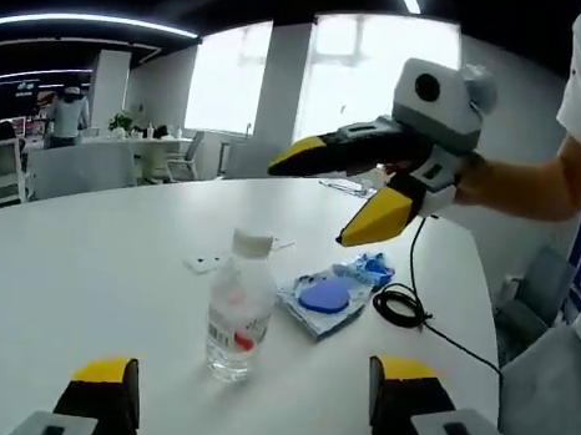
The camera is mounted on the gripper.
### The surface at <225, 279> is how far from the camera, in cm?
21.3 cm.

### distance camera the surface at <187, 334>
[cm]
29.6 cm.

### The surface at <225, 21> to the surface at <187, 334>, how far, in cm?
467.4 cm.

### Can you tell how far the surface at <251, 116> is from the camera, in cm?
347.2 cm.

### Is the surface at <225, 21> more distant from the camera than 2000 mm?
Yes.

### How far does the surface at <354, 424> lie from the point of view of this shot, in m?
0.218 m.

